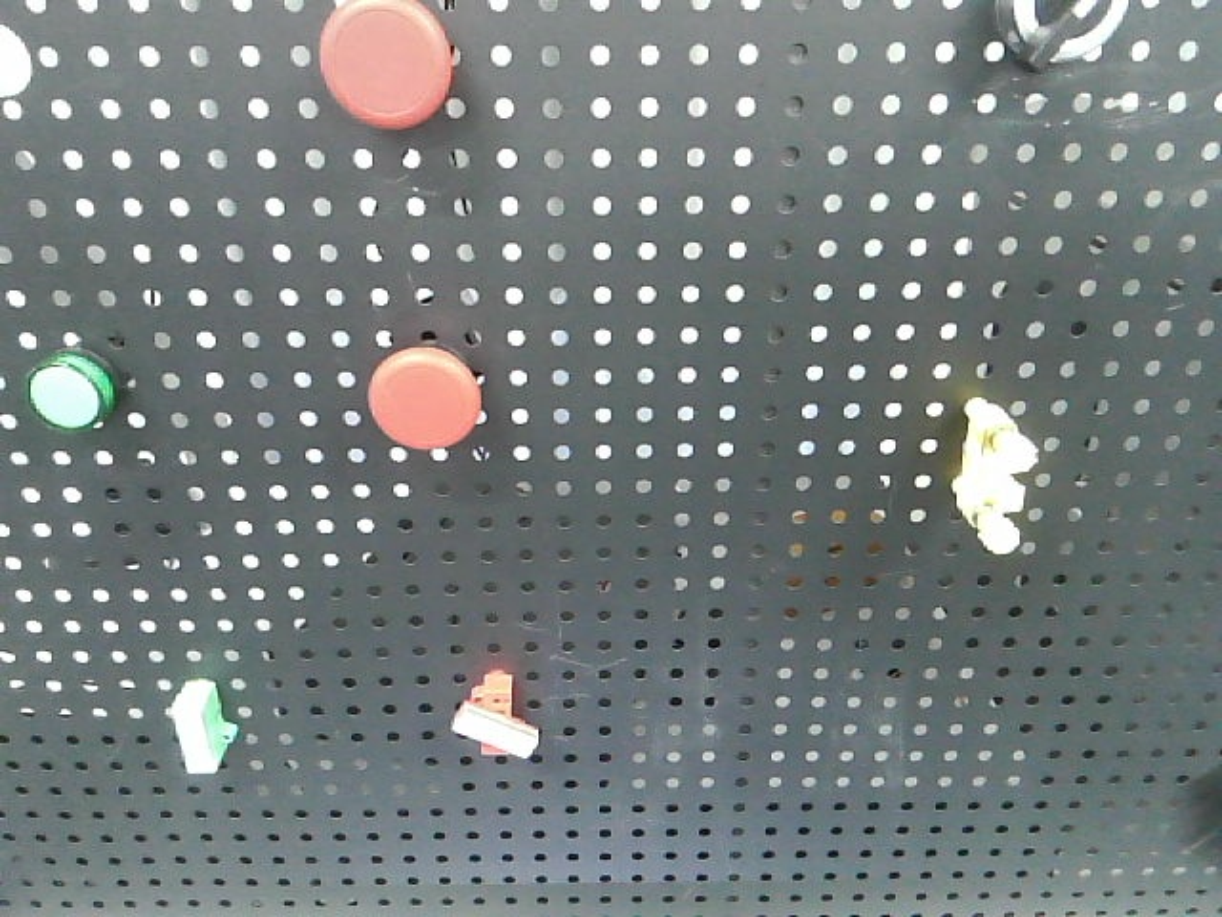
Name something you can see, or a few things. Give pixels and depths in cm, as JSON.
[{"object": "small red push button", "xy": [422, 398], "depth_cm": 32.6}, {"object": "green illuminated push button", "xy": [71, 390], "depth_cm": 33.3}, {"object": "large red push button", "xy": [390, 65], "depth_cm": 28.0}, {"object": "black perforated pegboard", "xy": [699, 457], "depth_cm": 36.6}]
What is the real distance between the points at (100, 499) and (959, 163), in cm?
34.2
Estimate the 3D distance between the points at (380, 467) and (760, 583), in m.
0.16
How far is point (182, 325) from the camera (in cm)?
33.9
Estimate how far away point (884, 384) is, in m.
0.35
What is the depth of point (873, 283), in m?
0.34
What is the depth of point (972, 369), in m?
0.35
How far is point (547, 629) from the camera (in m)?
0.40
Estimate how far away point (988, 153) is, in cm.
31.8
